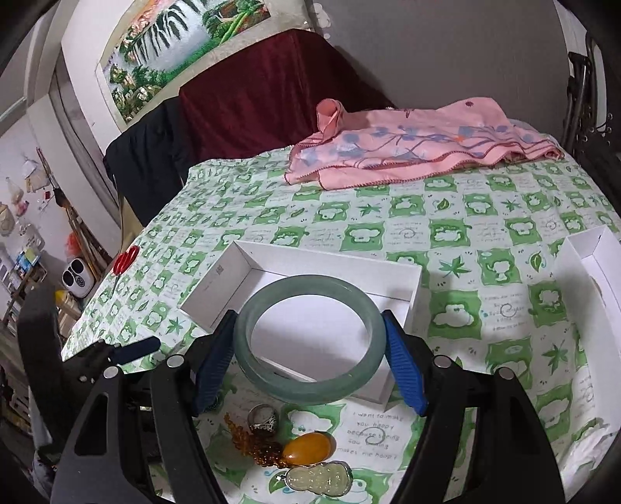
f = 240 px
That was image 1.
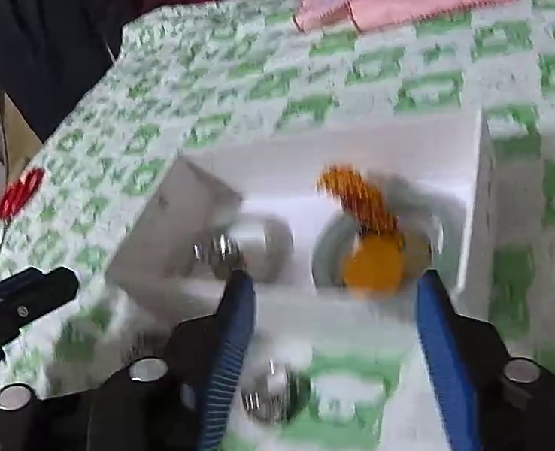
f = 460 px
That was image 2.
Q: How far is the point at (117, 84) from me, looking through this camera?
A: 606 millimetres
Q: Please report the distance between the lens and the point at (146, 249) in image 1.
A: 418 millimetres
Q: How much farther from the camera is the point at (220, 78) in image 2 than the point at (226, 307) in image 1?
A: 200 millimetres
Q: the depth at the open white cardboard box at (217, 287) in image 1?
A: 229 millimetres
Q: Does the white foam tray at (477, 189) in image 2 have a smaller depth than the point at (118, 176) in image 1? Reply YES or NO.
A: YES
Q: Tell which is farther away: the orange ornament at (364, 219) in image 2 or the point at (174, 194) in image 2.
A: the point at (174, 194) in image 2
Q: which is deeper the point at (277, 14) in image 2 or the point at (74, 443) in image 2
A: the point at (277, 14) in image 2
